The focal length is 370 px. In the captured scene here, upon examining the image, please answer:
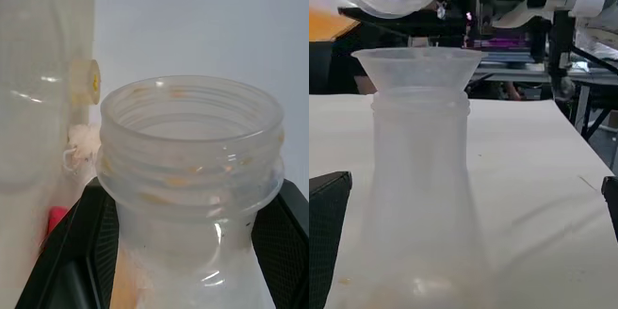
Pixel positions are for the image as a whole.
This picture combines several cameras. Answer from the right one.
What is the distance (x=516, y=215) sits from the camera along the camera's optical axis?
33.7 cm

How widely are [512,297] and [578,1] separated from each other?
0.182 m

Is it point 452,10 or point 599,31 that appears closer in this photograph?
point 452,10

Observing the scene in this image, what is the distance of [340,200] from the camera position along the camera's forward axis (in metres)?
0.092

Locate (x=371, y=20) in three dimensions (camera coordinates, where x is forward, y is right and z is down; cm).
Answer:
(19.6, -4.9, -7.1)

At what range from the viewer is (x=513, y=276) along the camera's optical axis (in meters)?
0.252

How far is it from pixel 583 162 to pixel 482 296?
29.2 centimetres

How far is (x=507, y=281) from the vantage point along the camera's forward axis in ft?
0.805

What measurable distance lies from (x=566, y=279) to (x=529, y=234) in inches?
2.39

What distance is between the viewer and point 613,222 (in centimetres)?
9.8

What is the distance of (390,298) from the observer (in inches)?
8.72

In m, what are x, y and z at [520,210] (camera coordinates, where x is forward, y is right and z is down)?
(0.347, 0.053, 0.053)

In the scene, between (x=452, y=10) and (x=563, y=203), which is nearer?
(x=452, y=10)

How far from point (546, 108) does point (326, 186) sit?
2.265 ft

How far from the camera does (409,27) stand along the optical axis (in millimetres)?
207

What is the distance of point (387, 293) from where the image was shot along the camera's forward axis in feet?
0.740
